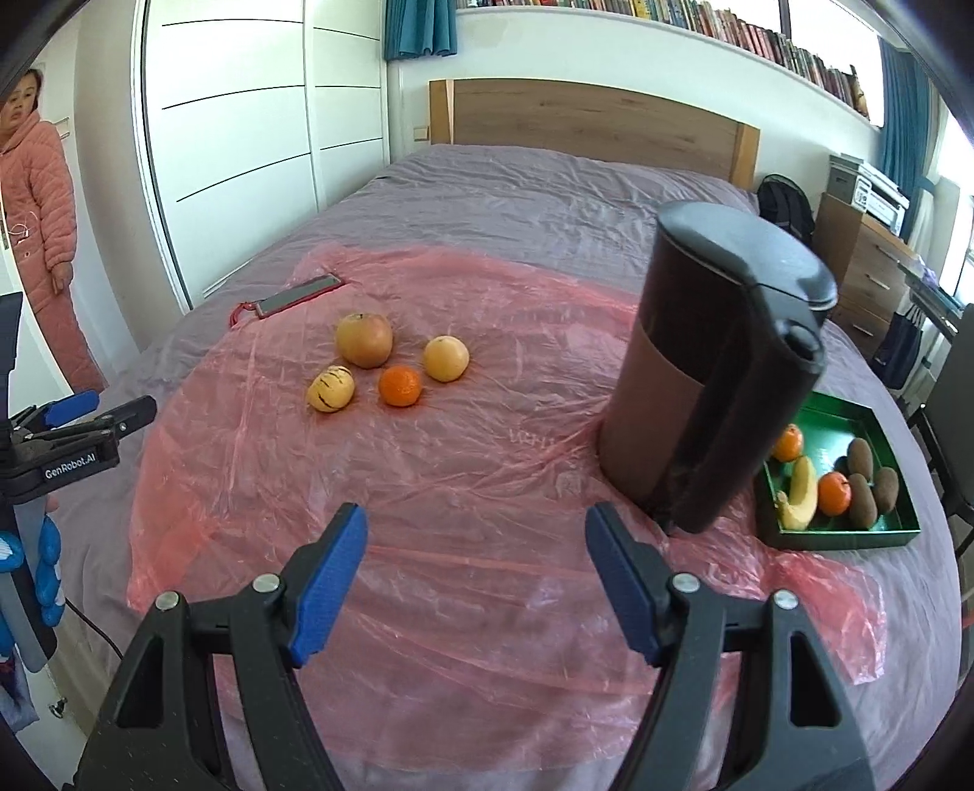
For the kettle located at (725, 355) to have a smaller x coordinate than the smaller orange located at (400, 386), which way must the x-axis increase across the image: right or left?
left

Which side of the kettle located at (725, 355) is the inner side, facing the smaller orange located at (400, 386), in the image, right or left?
left

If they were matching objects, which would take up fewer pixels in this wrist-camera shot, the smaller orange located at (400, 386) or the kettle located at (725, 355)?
the smaller orange

